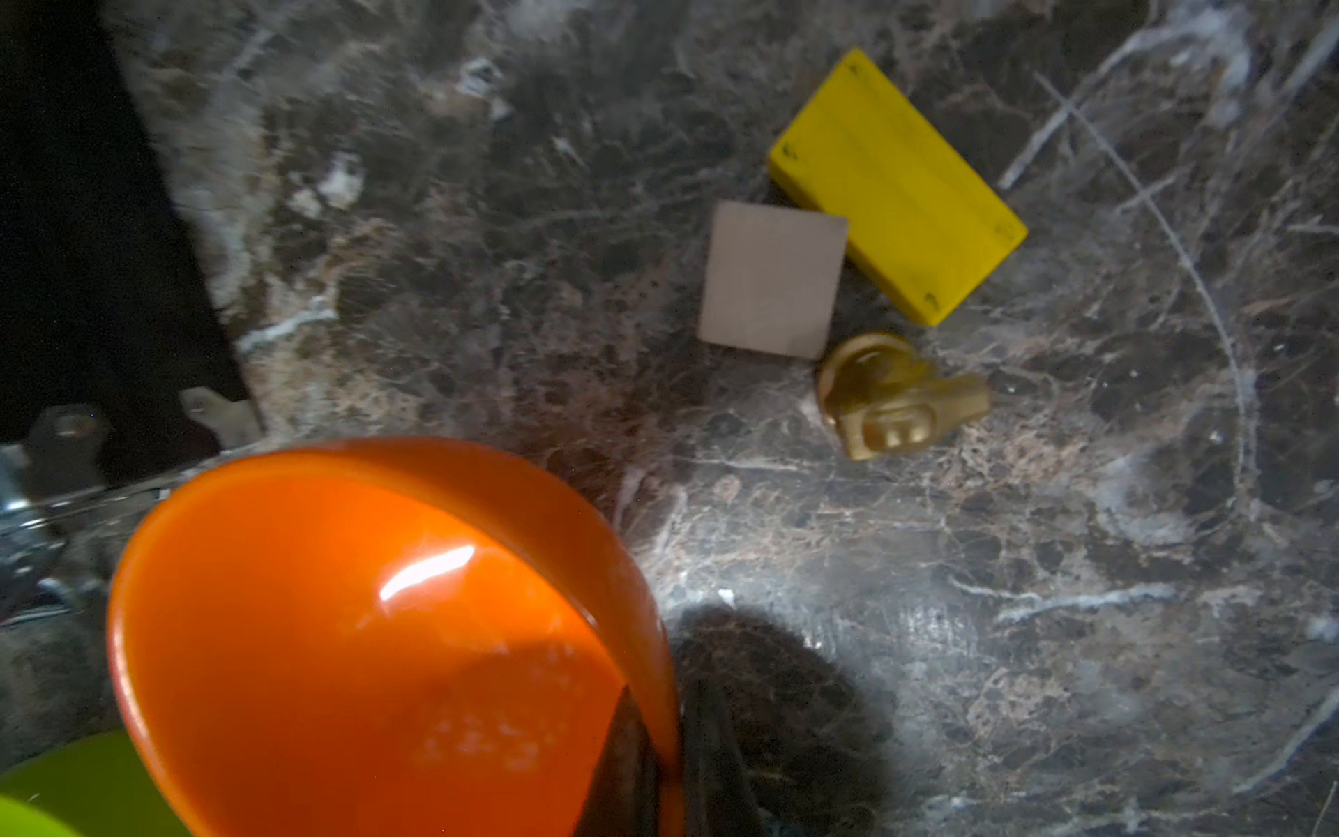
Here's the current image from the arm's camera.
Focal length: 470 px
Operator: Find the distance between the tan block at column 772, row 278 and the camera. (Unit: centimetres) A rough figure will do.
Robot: Roughly 11 centimetres
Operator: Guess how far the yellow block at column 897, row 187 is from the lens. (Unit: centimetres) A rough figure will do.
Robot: Roughly 11 centimetres
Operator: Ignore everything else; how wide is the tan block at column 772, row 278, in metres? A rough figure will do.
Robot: Roughly 0.03 metres
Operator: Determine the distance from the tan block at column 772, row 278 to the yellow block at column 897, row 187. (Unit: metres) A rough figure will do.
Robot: Roughly 0.04 metres
